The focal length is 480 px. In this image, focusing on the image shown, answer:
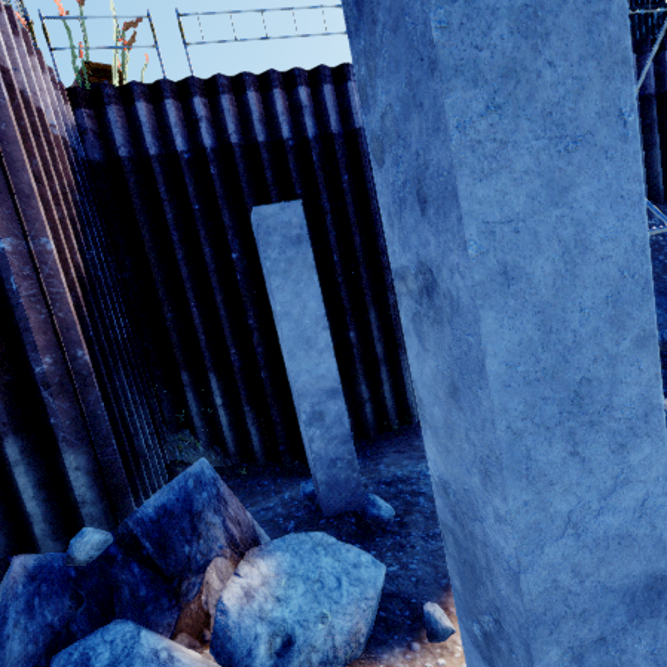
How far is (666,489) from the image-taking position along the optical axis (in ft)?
4.81

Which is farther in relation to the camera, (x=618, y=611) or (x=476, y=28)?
(x=618, y=611)

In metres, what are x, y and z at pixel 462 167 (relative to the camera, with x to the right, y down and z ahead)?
(0.34, -0.43, 1.29)

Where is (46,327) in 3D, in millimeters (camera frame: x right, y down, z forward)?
(-3112, -30, 5415)

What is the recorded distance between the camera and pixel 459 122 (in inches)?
50.6

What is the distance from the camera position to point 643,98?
11.8 m

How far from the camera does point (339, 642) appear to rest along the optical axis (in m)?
3.62

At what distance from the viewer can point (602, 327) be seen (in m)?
1.40

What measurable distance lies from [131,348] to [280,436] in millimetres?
3323

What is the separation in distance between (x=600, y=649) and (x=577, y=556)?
1.20ft

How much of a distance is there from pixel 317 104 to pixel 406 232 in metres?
9.42

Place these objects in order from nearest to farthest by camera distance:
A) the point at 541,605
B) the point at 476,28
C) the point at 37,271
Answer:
1. the point at 476,28
2. the point at 541,605
3. the point at 37,271

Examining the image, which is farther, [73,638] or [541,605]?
[73,638]

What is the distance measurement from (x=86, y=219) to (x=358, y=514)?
6.23 m

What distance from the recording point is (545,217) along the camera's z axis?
1.35 m

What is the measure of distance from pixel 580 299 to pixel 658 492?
0.72m

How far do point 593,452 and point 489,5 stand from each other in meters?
1.27

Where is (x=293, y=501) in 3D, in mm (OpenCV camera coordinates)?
(-610, 2628, 7181)

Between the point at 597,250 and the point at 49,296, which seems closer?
the point at 597,250

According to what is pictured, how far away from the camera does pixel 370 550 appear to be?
5.63m

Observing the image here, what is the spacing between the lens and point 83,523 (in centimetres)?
541

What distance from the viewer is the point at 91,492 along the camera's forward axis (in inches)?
215

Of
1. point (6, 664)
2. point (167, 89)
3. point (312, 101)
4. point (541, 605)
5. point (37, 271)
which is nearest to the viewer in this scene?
point (541, 605)
